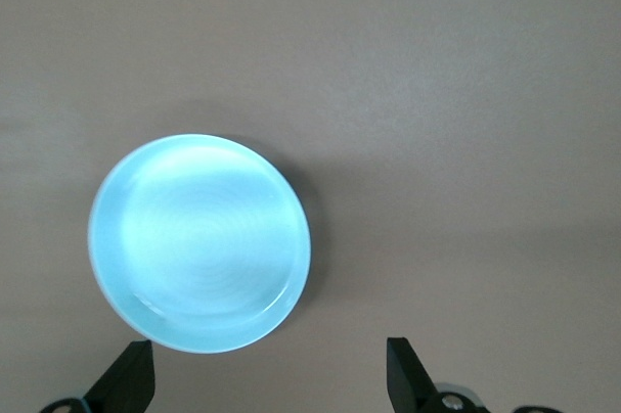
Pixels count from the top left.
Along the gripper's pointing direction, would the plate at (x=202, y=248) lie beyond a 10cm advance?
Yes
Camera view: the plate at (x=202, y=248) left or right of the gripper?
Left
